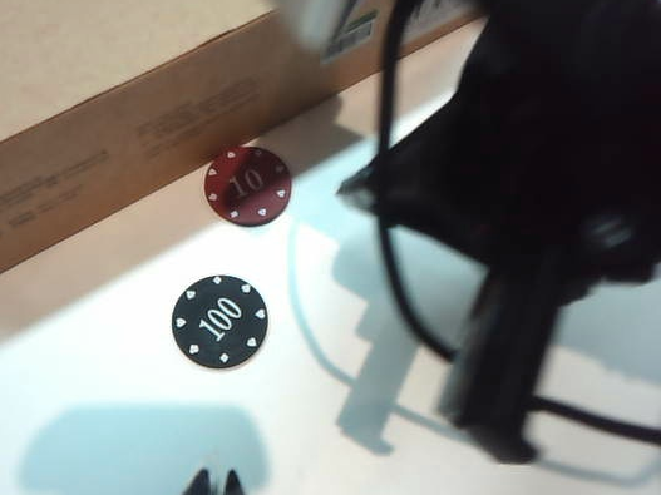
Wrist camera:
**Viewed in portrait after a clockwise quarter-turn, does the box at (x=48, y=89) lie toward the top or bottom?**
top

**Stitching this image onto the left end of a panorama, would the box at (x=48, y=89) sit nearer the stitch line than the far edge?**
no

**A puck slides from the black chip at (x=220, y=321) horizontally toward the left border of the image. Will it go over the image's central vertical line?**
no

